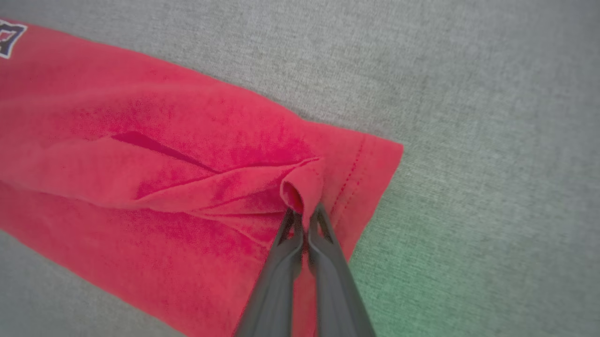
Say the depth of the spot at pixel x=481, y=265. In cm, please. roughly 9.8 cm
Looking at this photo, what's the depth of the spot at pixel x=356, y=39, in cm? roughly 11.9 cm
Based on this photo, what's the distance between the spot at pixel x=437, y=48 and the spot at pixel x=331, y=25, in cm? roughly 5.5 cm
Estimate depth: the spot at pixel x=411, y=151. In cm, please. roughly 10.7 cm
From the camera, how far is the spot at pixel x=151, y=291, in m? roughly 0.125 m
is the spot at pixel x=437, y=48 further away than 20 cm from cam no
